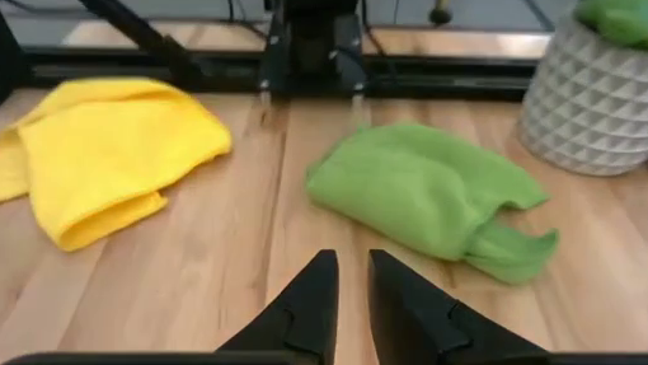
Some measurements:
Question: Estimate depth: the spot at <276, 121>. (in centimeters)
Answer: 45.7 centimetres.

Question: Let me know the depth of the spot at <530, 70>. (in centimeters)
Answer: 52.1 centimetres.

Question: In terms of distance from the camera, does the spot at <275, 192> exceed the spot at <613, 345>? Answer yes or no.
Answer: Yes.

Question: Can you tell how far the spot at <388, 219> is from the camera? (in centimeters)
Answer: 33.5 centimetres.

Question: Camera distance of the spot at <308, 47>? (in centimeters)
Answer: 45.9 centimetres.

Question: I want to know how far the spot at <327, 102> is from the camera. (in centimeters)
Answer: 48.5 centimetres.

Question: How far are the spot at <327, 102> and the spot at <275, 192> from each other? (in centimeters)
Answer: 15.3 centimetres.

